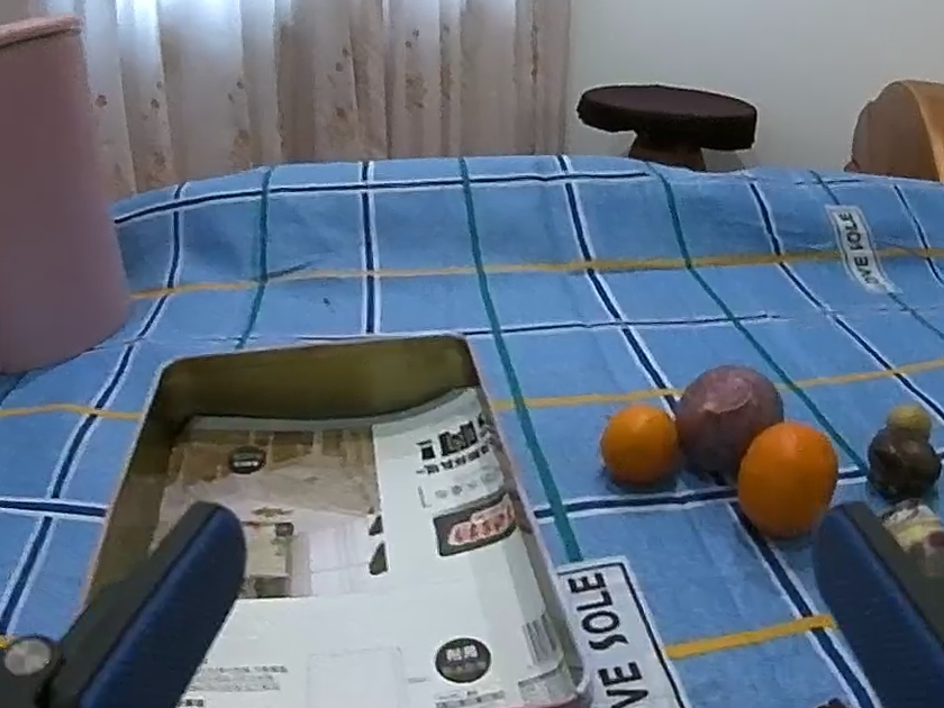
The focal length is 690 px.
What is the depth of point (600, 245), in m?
0.50
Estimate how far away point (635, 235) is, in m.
0.51
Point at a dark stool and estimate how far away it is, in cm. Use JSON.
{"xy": [673, 124], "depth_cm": 208.9}
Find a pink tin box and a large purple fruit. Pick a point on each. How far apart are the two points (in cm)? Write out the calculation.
Pink tin box: at (392, 652), depth ≈ 21.4 cm
Large purple fruit: at (729, 404), depth ≈ 28.3 cm
Difference in the image plane ≈ 15.4 cm
Depth difference = 28.3 − 21.4 = 6.9 cm
Total distance = √(difference in the image plane² + depth difference²) = √(15.4² + 6.9²) = 16.9 cm
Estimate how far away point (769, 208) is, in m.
0.53
